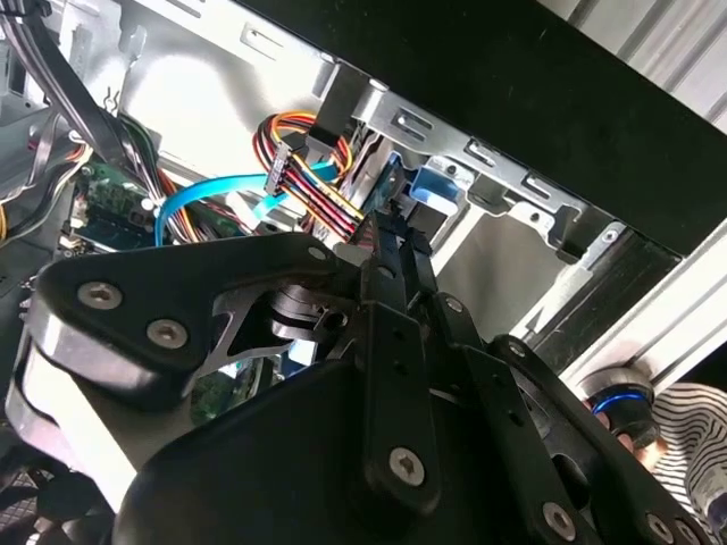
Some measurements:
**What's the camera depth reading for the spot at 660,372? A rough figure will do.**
~42 cm

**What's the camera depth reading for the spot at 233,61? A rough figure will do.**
~28 cm

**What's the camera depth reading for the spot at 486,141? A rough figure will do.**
~13 cm

